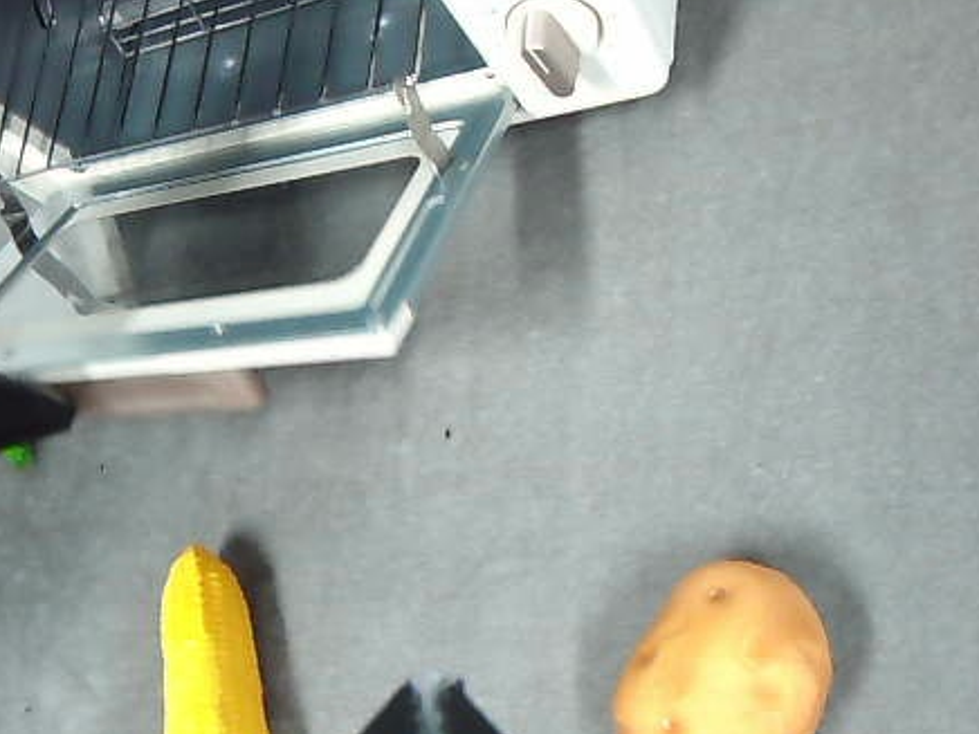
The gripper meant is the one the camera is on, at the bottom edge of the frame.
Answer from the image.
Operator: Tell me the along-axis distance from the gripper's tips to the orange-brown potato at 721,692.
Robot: 16.8 cm
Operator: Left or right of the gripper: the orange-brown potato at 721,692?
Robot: Right
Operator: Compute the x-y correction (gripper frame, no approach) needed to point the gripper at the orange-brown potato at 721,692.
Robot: 9.2 cm to the right; 10.0 cm down
